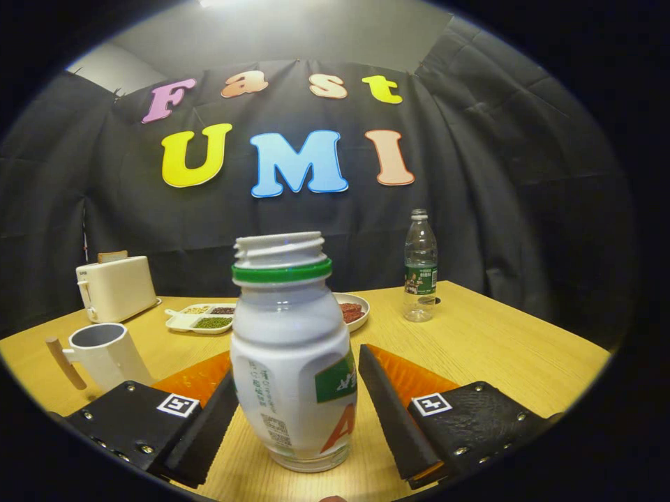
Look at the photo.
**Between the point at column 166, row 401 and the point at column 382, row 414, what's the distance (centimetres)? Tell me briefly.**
Close to 10 cm.

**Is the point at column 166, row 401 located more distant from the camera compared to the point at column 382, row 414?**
No.

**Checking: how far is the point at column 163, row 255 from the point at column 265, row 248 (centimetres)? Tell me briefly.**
They're about 84 cm apart.

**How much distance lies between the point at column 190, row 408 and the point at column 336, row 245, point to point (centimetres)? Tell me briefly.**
My estimate is 72 cm.

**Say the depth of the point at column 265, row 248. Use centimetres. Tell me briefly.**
Its depth is about 9 cm.

